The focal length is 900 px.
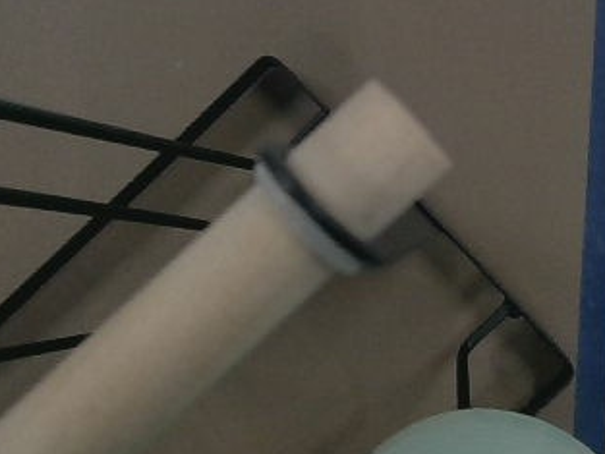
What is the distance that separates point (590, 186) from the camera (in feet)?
0.881

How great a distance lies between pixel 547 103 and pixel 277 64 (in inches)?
3.38

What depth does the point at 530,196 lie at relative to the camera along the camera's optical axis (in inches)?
10.69

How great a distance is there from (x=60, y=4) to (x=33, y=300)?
9.6cm

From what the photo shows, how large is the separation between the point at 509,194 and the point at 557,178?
0.051ft

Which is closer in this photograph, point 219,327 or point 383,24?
point 219,327

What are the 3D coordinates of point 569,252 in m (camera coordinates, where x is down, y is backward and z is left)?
(0.008, -0.270, -0.081)

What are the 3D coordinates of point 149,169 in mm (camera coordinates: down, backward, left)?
(-19, -290, 48)

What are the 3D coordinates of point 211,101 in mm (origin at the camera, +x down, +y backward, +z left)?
(-40, -289, 29)

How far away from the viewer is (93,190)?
0.295m

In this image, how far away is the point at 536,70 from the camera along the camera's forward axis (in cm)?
27.1

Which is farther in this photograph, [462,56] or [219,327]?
[462,56]

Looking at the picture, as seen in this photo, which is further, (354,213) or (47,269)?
(47,269)

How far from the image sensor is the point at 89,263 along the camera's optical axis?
294mm

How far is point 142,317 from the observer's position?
0.104m

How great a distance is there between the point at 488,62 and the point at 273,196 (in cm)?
19.0

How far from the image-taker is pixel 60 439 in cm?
10.4

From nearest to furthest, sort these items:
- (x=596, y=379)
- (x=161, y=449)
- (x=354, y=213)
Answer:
(x=354, y=213), (x=596, y=379), (x=161, y=449)

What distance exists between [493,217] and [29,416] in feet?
0.629

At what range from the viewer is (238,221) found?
0.102 metres

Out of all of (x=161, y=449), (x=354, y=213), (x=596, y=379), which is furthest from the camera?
(x=161, y=449)

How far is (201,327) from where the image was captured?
103 millimetres
